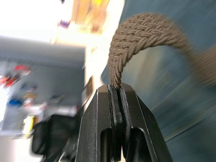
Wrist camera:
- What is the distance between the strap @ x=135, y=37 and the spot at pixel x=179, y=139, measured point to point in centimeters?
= 12.9
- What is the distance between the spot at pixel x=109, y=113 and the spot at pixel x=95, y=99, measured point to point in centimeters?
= 1.3
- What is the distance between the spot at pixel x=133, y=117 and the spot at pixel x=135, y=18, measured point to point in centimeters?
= 5.6
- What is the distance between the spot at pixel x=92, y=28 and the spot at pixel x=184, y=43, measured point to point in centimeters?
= 49.1
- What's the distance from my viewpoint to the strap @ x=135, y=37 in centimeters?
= 7.6
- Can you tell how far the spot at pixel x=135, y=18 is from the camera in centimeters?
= 7.8
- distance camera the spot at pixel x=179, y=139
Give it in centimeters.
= 14.3
